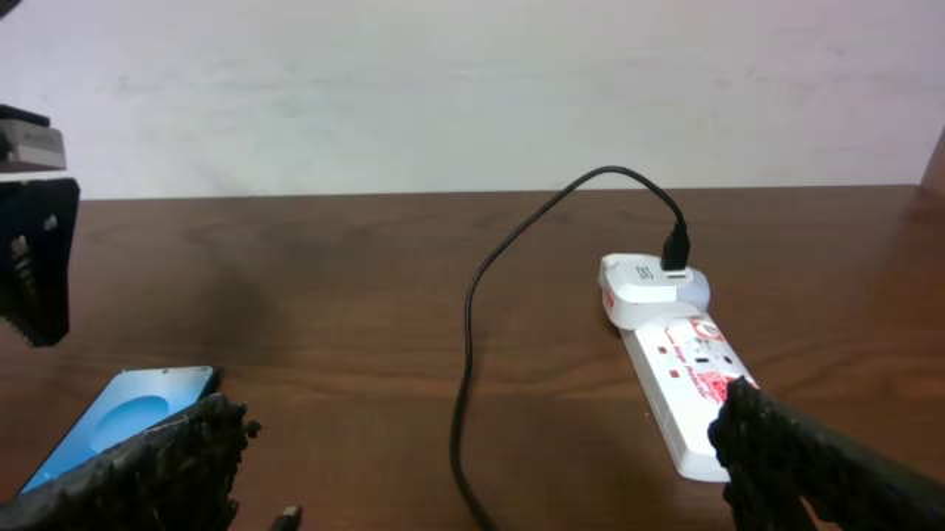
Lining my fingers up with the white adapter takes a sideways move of 13.6 centimeters to the right.
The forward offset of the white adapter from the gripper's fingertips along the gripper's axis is 17.5 centimeters.
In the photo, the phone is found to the left of the gripper.
